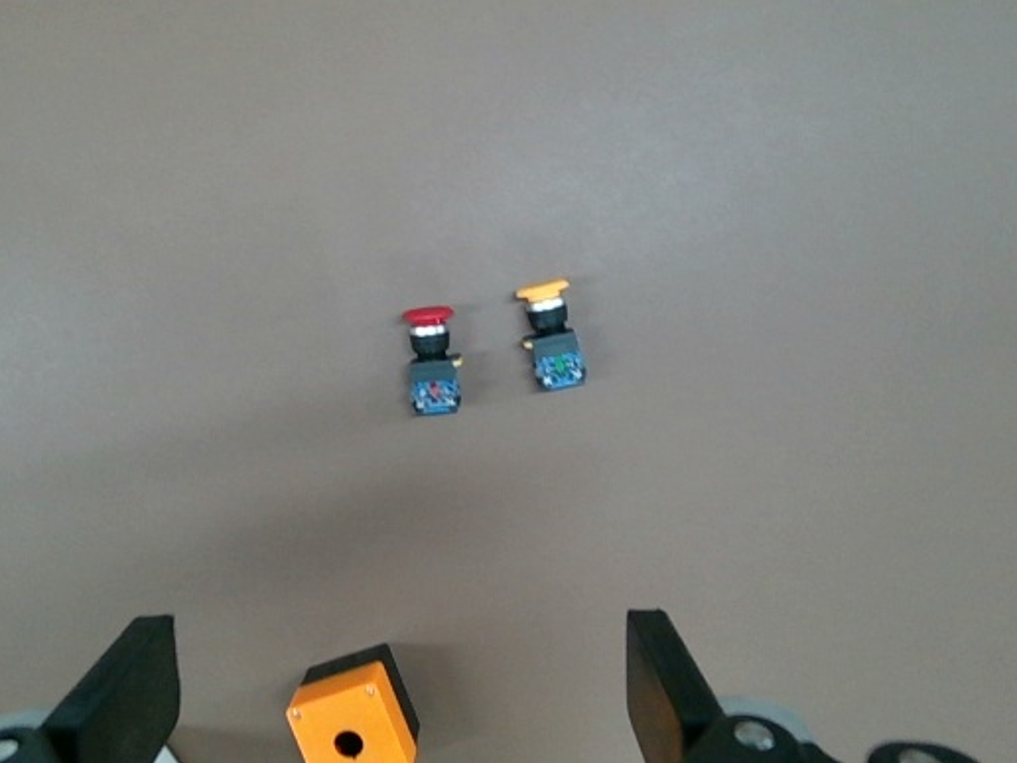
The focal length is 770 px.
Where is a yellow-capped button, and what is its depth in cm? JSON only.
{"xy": [550, 330], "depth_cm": 55.6}
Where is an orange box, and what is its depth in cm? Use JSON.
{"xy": [351, 724], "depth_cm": 55.0}
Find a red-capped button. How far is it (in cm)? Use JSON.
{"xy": [430, 351], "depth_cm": 56.1}
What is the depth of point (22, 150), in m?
0.591
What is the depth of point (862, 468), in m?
0.573
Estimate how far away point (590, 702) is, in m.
0.604
